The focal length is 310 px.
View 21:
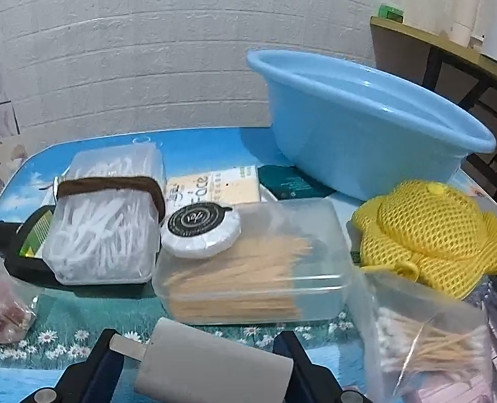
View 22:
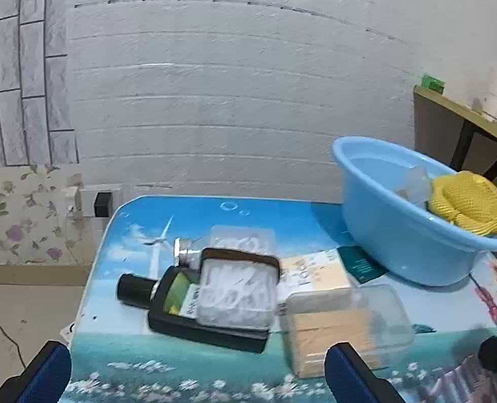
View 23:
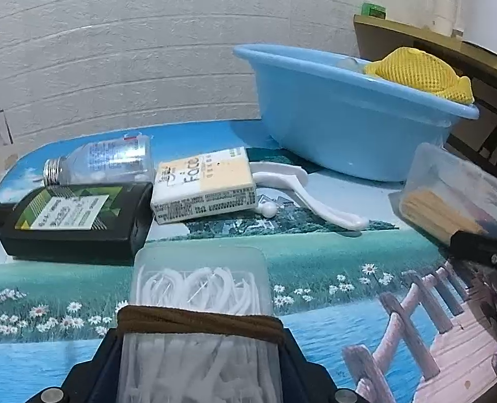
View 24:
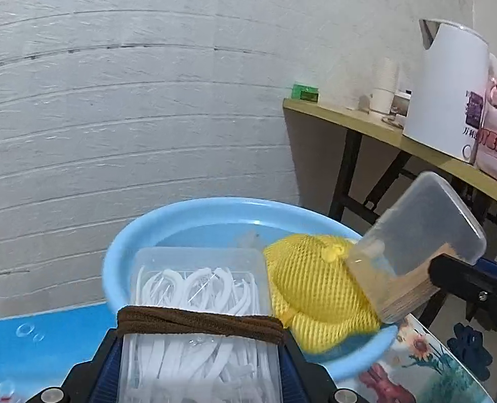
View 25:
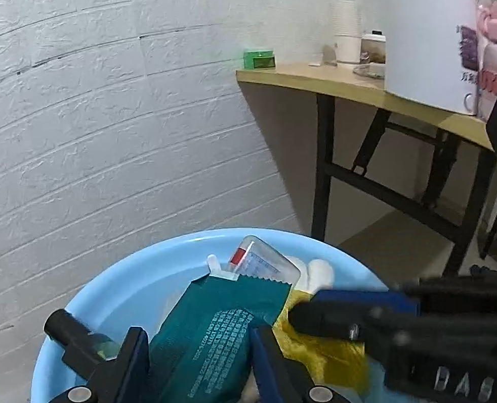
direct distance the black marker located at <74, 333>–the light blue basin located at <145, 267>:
102 millimeters.
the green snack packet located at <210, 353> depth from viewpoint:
107 millimeters.
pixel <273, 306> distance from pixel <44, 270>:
586 millimeters.
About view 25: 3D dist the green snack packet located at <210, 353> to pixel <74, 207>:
531 millimeters.
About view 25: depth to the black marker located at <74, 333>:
160 millimeters.
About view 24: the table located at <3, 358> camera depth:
202 millimeters.
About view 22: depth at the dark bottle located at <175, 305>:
207 millimeters.
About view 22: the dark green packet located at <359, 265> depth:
300 millimeters.
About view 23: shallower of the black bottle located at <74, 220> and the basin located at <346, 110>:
The black bottle.
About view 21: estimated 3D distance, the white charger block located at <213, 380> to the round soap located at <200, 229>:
75 millimeters.
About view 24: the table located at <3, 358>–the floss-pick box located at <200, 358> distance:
268 millimeters.
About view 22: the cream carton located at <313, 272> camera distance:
250 millimeters.
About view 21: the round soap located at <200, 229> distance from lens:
140 millimeters.
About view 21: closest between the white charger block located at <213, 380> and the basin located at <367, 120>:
The white charger block.
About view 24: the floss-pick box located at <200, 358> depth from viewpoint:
86 millimeters.
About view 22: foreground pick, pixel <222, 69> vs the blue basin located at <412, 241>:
The blue basin located at <412, 241>.
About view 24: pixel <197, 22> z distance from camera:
582 millimeters.
